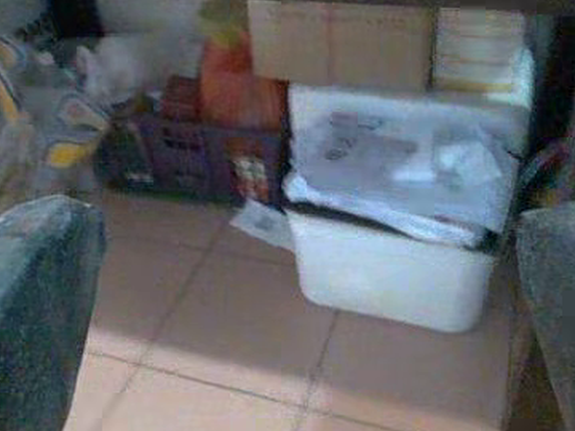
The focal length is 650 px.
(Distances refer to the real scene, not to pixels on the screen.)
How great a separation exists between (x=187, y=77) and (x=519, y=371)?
2.562ft

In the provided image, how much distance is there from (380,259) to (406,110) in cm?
24.0

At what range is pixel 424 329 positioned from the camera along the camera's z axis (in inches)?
38.94

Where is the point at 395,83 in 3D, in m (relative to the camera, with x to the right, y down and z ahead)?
(0.168, -0.205, 1.006)

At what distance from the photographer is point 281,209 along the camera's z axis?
48.51 inches

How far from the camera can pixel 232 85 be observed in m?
1.13

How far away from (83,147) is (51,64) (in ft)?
0.57

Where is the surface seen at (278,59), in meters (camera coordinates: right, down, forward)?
(-0.014, -0.253, 1.046)

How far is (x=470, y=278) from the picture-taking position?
34.96 inches

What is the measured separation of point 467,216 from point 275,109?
1.478ft

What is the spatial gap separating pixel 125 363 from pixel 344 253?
377mm

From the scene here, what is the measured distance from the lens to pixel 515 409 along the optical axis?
764mm

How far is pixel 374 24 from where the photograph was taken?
0.95 m

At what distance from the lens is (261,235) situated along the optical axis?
118.3cm

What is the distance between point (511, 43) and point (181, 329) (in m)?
0.67

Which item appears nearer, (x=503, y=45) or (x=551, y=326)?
(x=551, y=326)

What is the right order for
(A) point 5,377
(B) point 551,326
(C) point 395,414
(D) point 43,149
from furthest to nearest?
(D) point 43,149 > (C) point 395,414 > (B) point 551,326 > (A) point 5,377

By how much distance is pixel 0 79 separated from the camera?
110.4 centimetres

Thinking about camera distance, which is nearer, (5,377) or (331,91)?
(5,377)

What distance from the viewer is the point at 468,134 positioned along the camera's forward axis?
3.049 feet

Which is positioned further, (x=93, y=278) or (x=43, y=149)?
(x=43, y=149)

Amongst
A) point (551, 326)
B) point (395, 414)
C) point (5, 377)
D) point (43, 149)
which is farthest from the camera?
point (43, 149)

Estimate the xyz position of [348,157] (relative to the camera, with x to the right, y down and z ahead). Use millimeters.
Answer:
(88, -83, 922)
